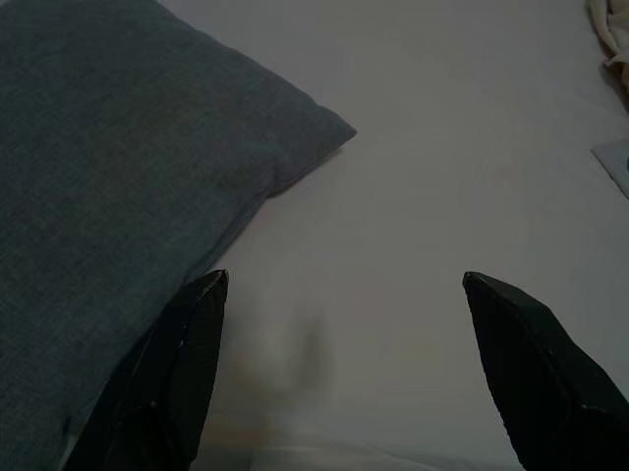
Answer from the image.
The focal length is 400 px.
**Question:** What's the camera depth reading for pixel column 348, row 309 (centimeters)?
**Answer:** 31.7

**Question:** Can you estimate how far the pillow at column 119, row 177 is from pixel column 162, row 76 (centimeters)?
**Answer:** 8.0

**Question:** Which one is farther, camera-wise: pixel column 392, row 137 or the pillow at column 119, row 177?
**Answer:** pixel column 392, row 137

